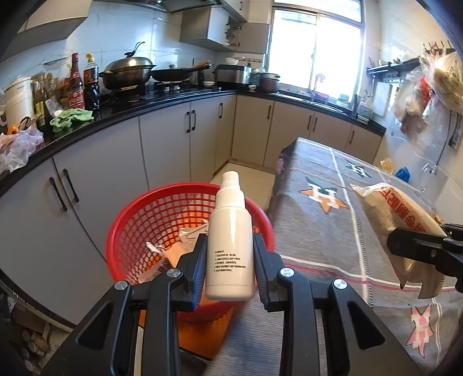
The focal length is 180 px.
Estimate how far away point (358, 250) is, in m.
0.203
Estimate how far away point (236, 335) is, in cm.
11.7
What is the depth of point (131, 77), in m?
0.660
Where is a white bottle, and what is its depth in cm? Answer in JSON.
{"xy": [230, 257], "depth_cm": 9.5}
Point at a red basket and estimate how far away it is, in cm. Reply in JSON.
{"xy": [155, 217], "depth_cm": 27.1}
